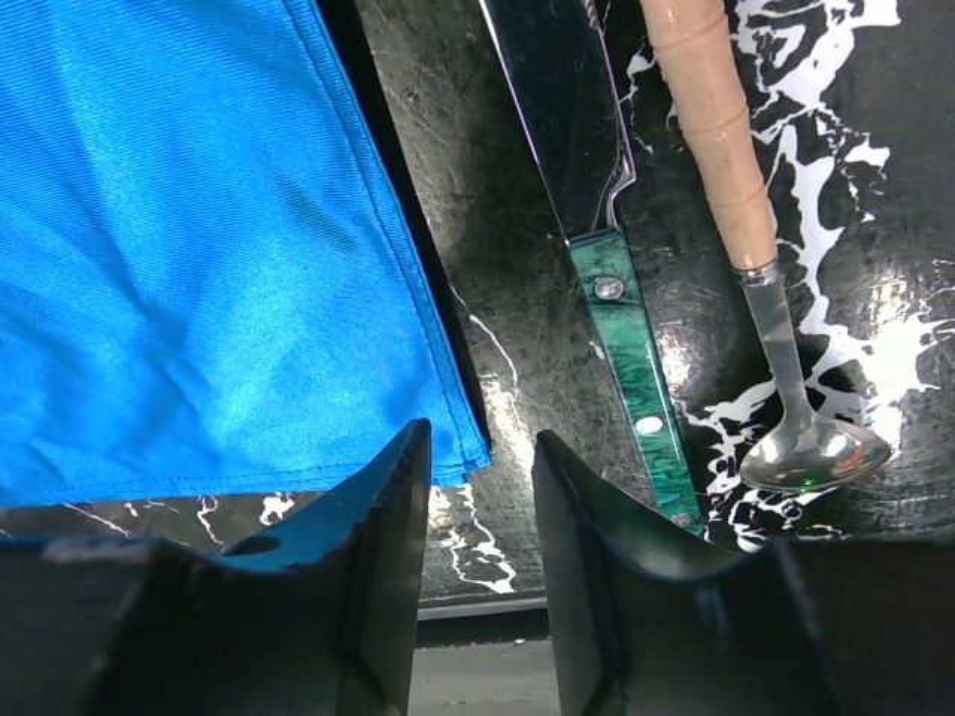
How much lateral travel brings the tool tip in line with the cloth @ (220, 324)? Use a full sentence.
The left/right gap between the gripper fingers and the cloth @ (220, 324) measures 0.068 meters left.
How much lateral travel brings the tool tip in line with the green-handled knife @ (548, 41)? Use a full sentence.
The left/right gap between the gripper fingers and the green-handled knife @ (548, 41) measures 0.013 meters right.
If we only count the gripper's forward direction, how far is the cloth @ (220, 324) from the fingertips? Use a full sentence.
Moving straight along its axis, the tool tip reaches the level of the cloth @ (220, 324) after 0.027 meters.
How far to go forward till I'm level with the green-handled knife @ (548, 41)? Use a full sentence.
Ignoring sideways offset, the green-handled knife @ (548, 41) is ahead of the fingertips along the tool axis by 0.028 meters.
